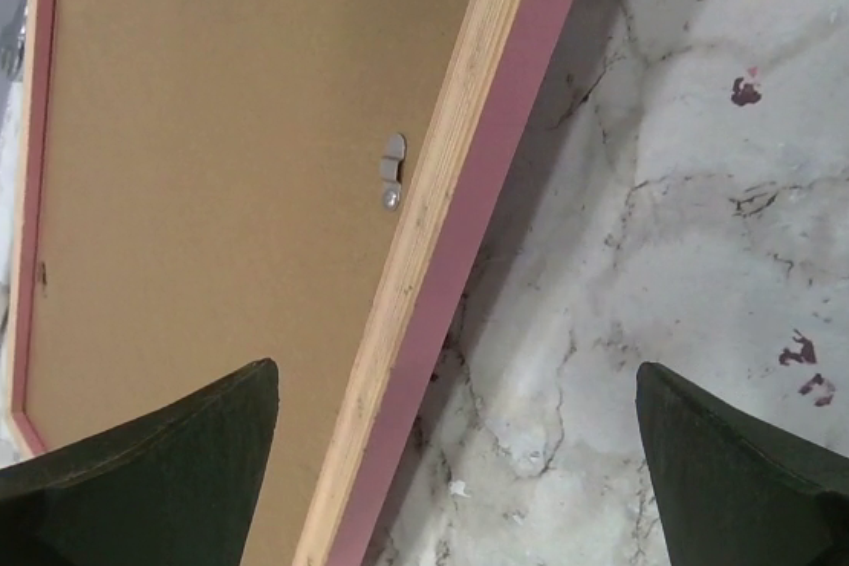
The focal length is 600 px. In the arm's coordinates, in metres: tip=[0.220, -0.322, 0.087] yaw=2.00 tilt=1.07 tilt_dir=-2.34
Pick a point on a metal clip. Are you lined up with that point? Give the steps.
Metal clip: at (395, 152)
Spot straight below the gripper: (579, 369)
Gap right in the picture ≈ -0.030 m
Gap up in the picture ≈ 0.065 m
Picture right, in the arm's axes = (cos(yaw), sin(yaw)) = (cos(2.00), sin(2.00)) = (-0.416, 0.909)
Picture up, in the arm's axes = (-sin(yaw), cos(yaw)) = (-0.909, -0.416)
Move = gap right * picture right + gap up * picture up = -0.030 * (-0.416, 0.909) + 0.065 * (-0.909, -0.416) = (-0.047, -0.054) m
Goal = tip + move = (0.220, -0.322) + (-0.047, -0.054) = (0.173, -0.376) m
Distance to move = sqrt((-0.047)^2 + (-0.054)^2) = 0.072 m
Lined up (within 0.02 m)? 0.072 >= 0.02, so no
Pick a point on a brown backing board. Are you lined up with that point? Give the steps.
Brown backing board: at (239, 68)
Spot straight below the gripper: (579, 369)
Gap right in the picture ≈ -0.113 m
Gap up in the picture ≈ 0.116 m
Picture right, in the arm's axes = (cos(yaw), sin(yaw)) = (cos(2.00), sin(2.00)) = (-0.416, 0.909)
Picture up, in the arm's axes = (-sin(yaw), cos(yaw)) = (-0.909, -0.416)
Move = gap right * picture right + gap up * picture up = -0.113 * (-0.416, 0.909) + 0.116 * (-0.909, -0.416) = (-0.058, -0.151) m
Goal = tip + move = (0.220, -0.322) + (-0.058, -0.151) = (0.162, -0.473) m
Distance to move = sqrt((-0.058)^2 + (-0.151)^2) = 0.162 m
Lined up (within 0.02 m)? 0.162 >= 0.02, so no
